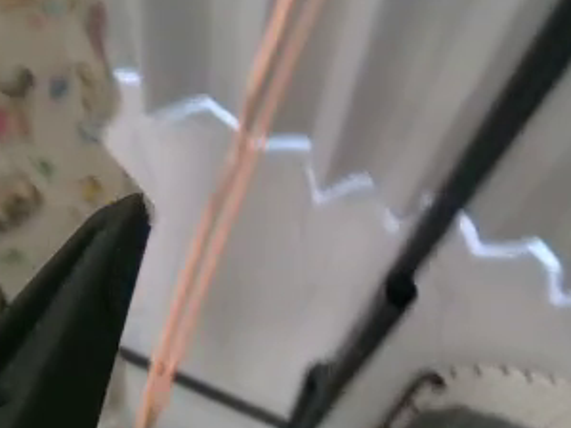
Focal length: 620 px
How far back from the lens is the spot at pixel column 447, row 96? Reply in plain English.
About 1.01 m from the camera.

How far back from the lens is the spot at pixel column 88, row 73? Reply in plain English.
The spot at pixel column 88, row 73 sits about 0.43 m away.

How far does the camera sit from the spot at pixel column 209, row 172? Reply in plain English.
Close to 1.30 m.

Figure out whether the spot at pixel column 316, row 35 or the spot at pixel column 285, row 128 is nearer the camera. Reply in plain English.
The spot at pixel column 316, row 35.

